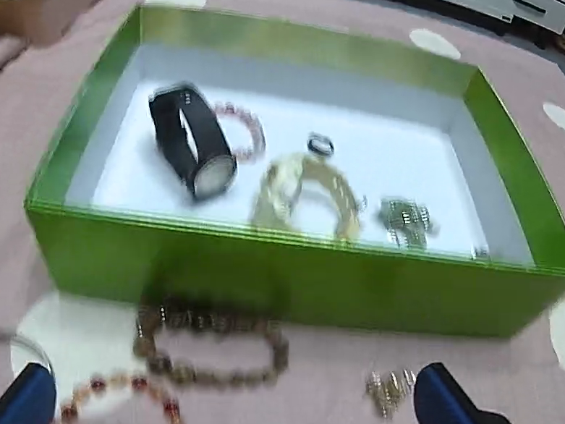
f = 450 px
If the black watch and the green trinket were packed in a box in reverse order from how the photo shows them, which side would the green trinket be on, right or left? Left
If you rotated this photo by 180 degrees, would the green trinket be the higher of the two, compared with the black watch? Yes
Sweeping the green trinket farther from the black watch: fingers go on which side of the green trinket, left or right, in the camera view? Left
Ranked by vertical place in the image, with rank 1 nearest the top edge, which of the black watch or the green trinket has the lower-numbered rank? The black watch
